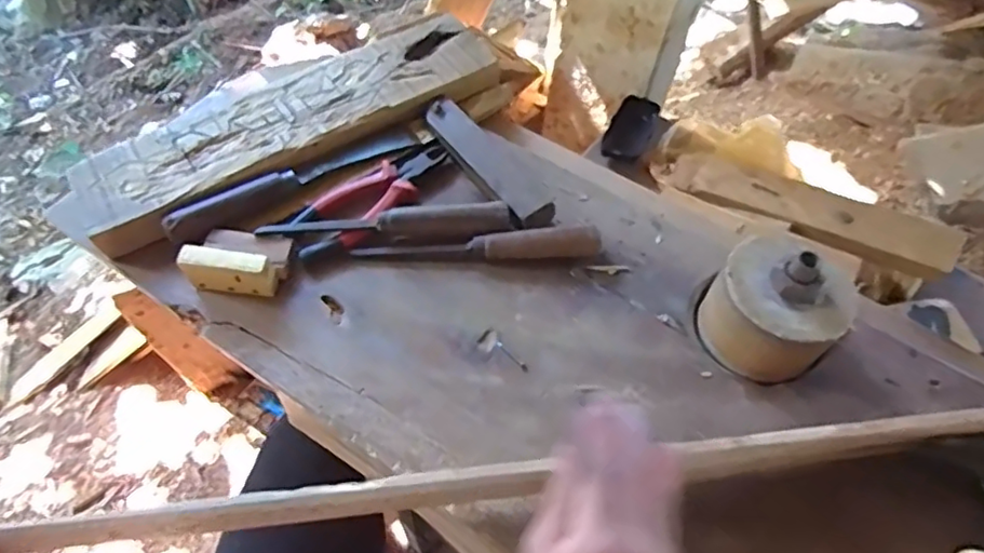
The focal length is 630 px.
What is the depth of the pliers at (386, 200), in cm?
63.6
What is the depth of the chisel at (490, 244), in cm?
59.0
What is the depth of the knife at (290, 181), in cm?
63.3
